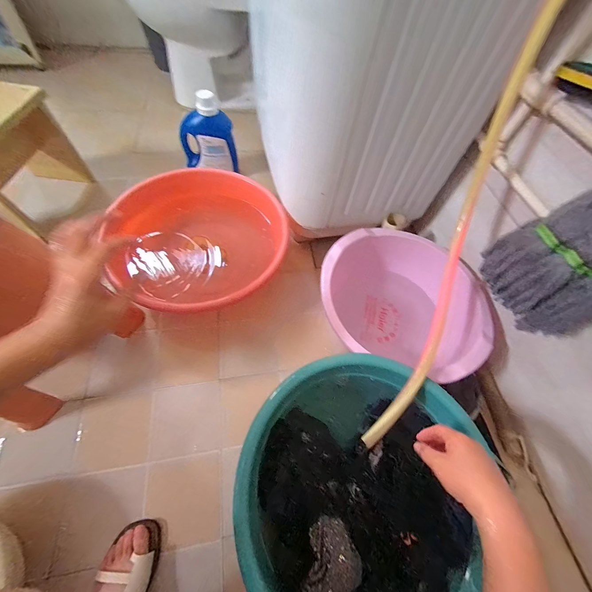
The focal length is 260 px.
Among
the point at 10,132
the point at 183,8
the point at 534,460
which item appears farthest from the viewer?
the point at 183,8

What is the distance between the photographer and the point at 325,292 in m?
0.594

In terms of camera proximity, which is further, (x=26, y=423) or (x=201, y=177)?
(x=201, y=177)

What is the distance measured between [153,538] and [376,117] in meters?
0.908

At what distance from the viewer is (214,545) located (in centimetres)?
50.3

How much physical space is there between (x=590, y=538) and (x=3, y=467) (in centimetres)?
121.8

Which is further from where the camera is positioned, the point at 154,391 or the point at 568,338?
the point at 154,391

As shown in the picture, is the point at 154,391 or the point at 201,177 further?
the point at 201,177

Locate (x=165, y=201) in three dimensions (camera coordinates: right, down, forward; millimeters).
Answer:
(-381, -276, 760)

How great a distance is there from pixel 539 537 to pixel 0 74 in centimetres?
241.6

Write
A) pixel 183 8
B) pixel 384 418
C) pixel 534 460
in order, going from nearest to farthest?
pixel 384 418 < pixel 534 460 < pixel 183 8

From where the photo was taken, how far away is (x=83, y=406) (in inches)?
23.06

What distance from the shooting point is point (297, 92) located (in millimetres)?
536

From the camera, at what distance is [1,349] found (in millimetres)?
249

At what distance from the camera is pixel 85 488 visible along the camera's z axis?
1.730ft

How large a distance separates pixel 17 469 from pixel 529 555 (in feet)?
2.798

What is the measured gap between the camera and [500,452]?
619mm

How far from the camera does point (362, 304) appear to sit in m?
0.753

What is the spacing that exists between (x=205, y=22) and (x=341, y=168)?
0.981 meters

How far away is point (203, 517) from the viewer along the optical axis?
1.719 feet

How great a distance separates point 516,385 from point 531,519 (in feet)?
0.916

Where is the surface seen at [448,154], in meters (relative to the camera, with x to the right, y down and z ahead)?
(0.352, -0.325, 0.598)

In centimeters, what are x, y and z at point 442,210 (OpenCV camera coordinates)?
(44.6, -26.0, 78.7)
